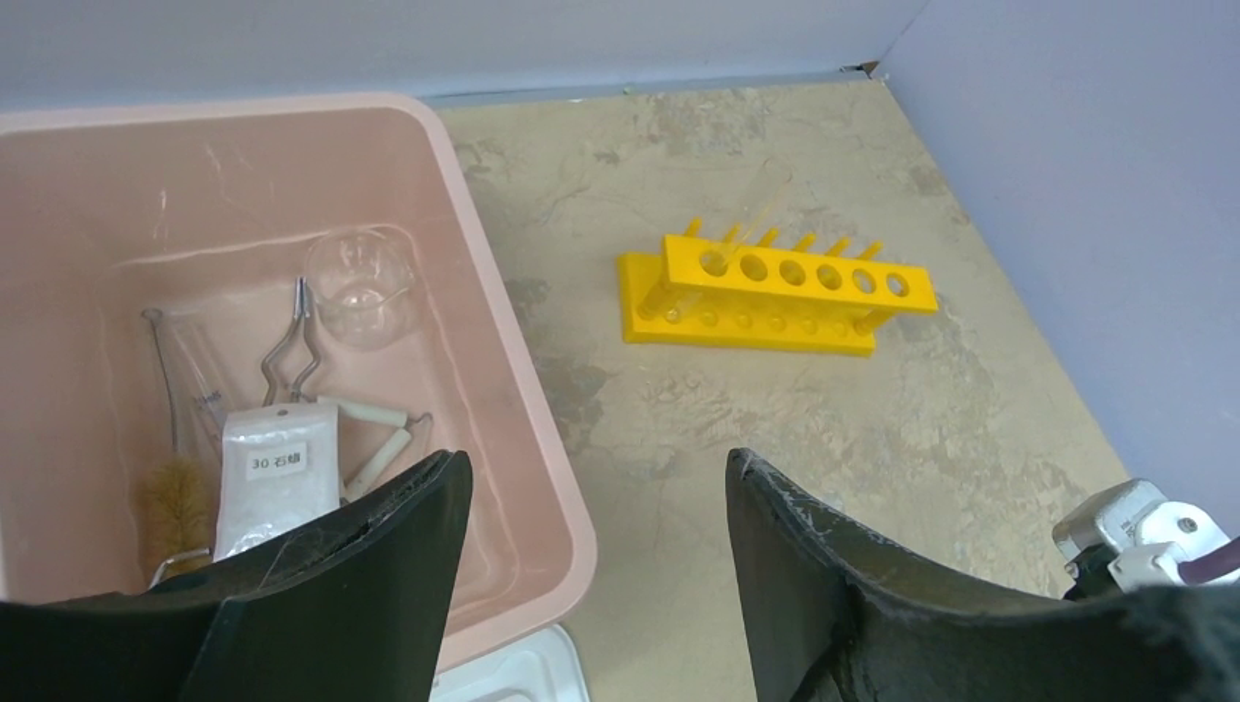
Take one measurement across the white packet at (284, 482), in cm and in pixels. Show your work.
Actual size ≈ 5.9 cm
Edge pixels: (222, 482), (338, 482)
Size in pixels = 338 - 222 = 116 px
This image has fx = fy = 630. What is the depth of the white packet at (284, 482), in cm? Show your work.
Distance = focal length × actual size / size in pixels = 630 × 5.9 / 116 = 32.0 cm
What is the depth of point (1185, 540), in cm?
23.0
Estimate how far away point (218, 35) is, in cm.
42.8
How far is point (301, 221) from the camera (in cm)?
39.0
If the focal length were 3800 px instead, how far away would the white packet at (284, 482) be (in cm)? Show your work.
Distance = focal length × actual size / size in pixels = 3800 × 5.9 / 116 = 193.3 cm
